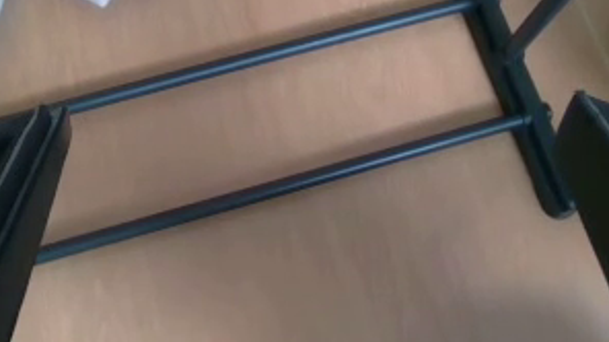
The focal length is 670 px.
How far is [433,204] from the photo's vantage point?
0.796 m

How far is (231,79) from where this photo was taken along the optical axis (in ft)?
2.694

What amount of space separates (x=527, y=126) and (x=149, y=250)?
46.5cm

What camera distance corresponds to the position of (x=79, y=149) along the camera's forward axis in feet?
2.561

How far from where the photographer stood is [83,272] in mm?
744

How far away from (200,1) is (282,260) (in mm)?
347

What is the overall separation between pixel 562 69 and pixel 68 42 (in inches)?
24.39

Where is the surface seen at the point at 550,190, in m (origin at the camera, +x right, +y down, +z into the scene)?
(0.282, 0.022, 0.793)

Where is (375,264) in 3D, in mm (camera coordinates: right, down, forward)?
(79, 105, 771)

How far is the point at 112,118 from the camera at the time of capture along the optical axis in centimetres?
79.5

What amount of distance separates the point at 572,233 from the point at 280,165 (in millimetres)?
347

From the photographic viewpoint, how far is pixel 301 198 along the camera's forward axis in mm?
786

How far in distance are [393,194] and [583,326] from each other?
25.3 cm

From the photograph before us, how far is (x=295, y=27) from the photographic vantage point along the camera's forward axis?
847mm

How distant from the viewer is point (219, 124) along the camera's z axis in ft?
2.633

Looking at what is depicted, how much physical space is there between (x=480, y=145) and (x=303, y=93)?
0.728ft

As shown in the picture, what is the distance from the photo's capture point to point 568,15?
2.892ft

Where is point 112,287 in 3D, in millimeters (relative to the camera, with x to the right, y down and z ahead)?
(-216, 130, 742)
